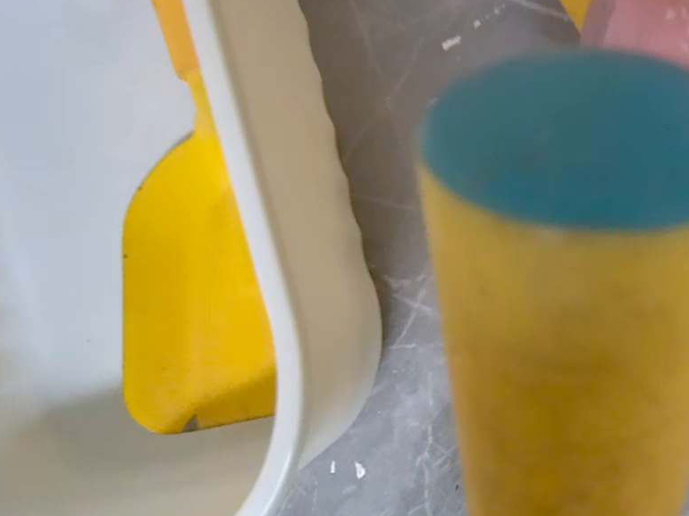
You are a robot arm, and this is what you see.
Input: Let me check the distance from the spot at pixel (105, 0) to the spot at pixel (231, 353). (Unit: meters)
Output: approx. 0.121 m
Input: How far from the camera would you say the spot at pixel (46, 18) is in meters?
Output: approx. 0.252 m
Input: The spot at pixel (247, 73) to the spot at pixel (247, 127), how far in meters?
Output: approx. 0.015 m
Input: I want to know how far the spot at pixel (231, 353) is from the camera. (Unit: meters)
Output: approx. 0.202 m
